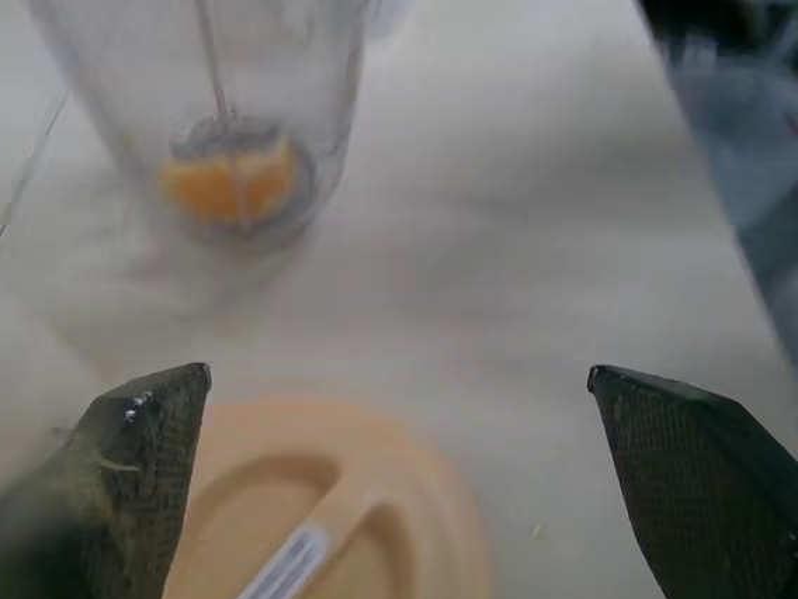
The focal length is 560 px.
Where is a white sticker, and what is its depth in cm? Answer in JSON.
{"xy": [294, 563], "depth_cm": 16.5}
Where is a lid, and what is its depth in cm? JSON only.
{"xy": [330, 554], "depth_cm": 16.6}
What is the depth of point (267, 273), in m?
0.250
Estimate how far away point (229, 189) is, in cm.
22.9
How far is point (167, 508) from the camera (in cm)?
7.7
